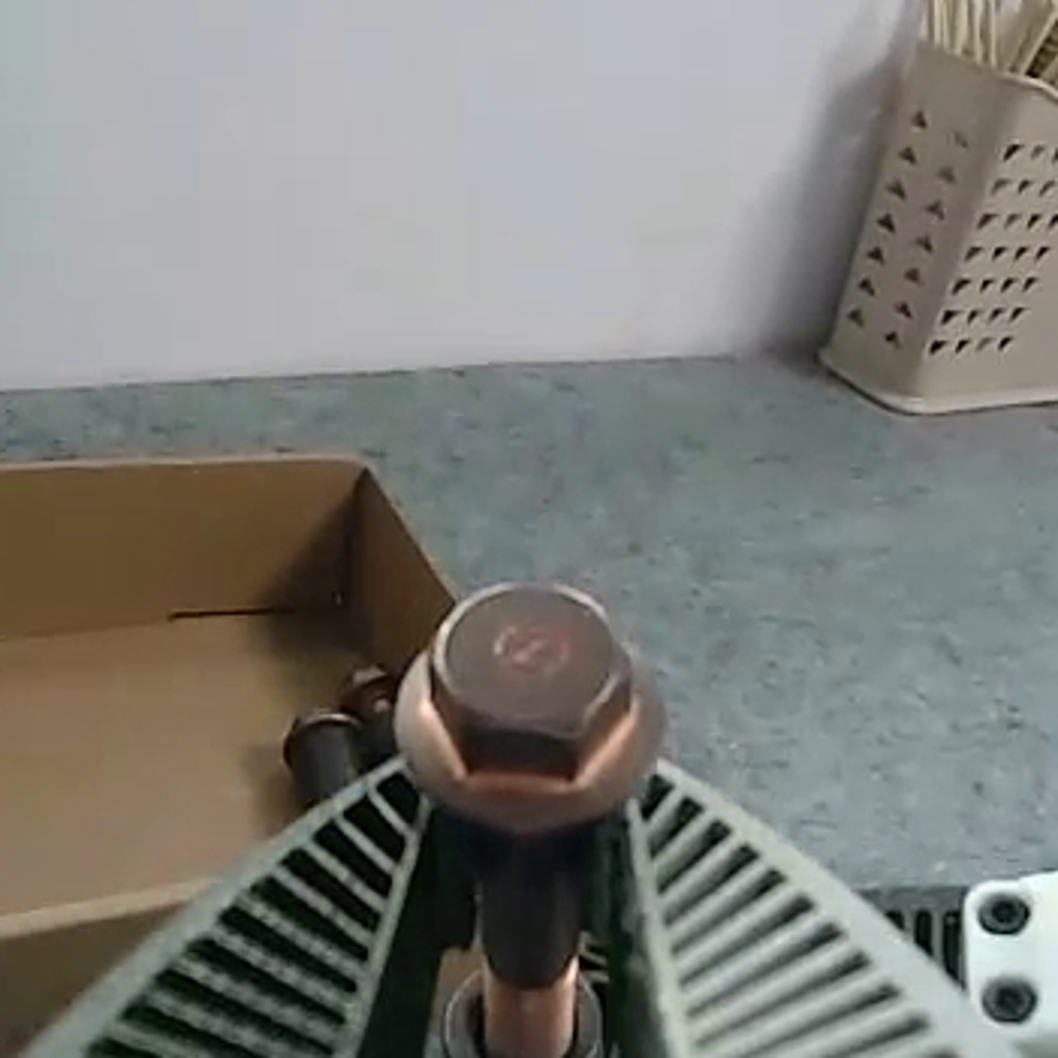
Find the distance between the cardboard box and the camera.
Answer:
Roughly 0.358 metres from the viewpoint.
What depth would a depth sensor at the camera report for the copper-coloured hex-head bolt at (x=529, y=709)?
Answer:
The copper-coloured hex-head bolt at (x=529, y=709) sits about 0.103 metres away.
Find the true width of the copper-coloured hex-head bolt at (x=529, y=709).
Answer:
0.019 metres, roughly.
